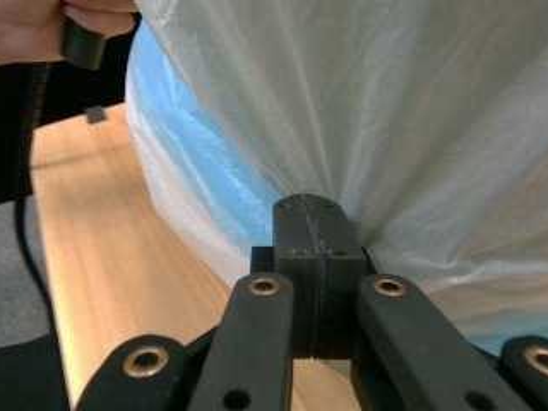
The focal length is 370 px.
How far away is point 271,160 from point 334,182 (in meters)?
0.02

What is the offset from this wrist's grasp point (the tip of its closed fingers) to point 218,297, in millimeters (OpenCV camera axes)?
(-40, 46, 99)

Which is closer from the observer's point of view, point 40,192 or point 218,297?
point 218,297

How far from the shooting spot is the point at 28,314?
1034mm

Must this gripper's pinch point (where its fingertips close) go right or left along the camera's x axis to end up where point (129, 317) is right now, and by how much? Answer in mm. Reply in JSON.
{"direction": "left", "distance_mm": 89}

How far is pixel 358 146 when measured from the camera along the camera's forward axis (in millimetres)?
98

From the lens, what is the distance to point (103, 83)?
1.08 metres

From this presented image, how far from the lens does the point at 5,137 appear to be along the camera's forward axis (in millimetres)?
1046

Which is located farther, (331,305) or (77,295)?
(77,295)

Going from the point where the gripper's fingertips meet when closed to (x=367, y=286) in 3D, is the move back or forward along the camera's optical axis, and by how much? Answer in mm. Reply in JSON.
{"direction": "back", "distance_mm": 42}

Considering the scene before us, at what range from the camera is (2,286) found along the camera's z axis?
3.684 feet

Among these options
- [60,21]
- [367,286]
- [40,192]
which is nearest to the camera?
[367,286]

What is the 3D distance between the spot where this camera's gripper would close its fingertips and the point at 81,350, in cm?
15.1

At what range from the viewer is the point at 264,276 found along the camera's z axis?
0.07 m

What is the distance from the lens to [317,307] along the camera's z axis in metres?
0.08

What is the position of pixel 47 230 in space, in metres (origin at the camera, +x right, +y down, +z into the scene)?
(-0.171, 0.019, 0.278)

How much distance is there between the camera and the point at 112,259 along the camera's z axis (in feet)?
0.80

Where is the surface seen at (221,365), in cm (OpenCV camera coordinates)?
(-0.7, 2.2, 5.2)

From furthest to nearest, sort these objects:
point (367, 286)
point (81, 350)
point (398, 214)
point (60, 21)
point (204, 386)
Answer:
point (60, 21) > point (81, 350) > point (398, 214) > point (367, 286) > point (204, 386)

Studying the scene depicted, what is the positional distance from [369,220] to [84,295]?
189 mm

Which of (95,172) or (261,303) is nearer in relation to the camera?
(261,303)

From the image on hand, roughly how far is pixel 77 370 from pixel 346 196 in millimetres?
164

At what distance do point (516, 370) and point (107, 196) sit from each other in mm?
306

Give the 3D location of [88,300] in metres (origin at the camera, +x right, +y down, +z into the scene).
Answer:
(-0.110, 0.056, 0.219)

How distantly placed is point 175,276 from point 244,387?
189 millimetres

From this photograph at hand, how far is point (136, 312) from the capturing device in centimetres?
20.9

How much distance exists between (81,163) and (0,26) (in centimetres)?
15.2
